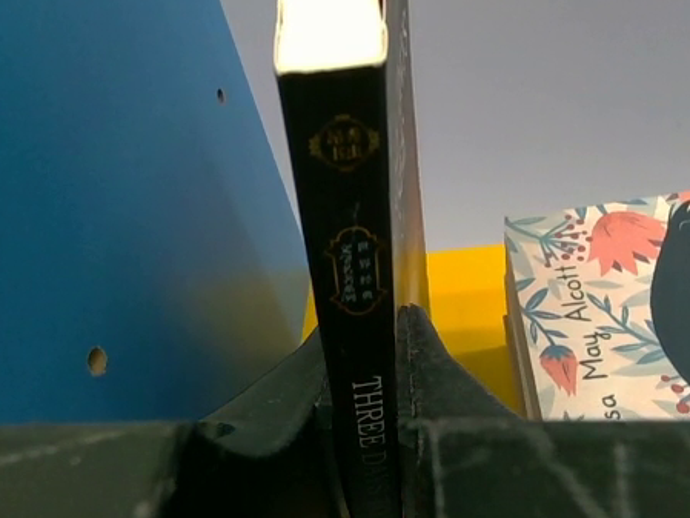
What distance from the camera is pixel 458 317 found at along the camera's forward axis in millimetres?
291

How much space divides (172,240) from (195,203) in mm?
22

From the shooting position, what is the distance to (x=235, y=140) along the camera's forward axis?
246 mm

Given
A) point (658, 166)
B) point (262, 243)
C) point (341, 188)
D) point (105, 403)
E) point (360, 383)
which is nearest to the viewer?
point (341, 188)

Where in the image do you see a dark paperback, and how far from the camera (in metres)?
(355, 334), 0.076 metres

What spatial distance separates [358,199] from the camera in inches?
2.46

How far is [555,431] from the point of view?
0.108ft

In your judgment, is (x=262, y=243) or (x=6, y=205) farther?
(x=262, y=243)

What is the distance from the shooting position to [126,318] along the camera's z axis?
0.511 ft

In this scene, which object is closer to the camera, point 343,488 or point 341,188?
point 341,188

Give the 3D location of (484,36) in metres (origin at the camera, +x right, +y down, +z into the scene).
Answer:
(0.116, -0.186, 0.488)

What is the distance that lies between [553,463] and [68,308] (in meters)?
0.125

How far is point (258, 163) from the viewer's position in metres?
0.272

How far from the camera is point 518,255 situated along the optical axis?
207 mm

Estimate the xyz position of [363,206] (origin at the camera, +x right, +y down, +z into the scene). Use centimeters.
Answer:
(0.2, -0.5, 6.3)

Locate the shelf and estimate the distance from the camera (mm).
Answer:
(79, 149), 143 mm

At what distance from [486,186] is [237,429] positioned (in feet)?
1.788

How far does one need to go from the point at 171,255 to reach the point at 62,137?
0.173ft

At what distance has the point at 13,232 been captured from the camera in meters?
0.121
